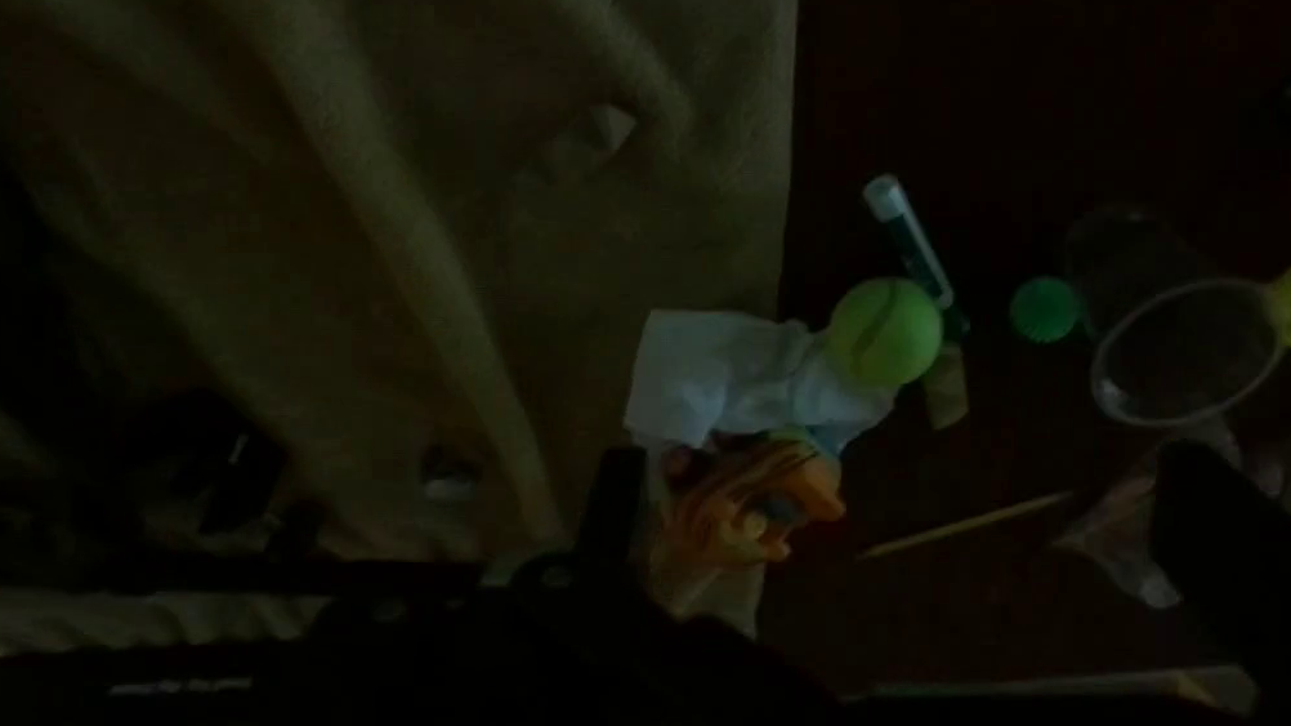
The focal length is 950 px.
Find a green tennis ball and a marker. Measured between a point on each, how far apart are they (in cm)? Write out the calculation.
Green tennis ball: at (885, 332), depth ≈ 51.4 cm
Marker: at (911, 239), depth ≈ 51.6 cm
Difference across the image ≈ 5.3 cm
Depth difference = 51.6 − 51.4 = 0.2 cm
Distance = √(difference across the image² + depth difference²) = √(5.3² + 0.2²) = 5.3 cm
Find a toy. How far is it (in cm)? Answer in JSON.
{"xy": [751, 504], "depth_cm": 59.3}
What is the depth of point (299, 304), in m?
0.519
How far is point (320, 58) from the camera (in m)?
0.420
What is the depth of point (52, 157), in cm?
44.9
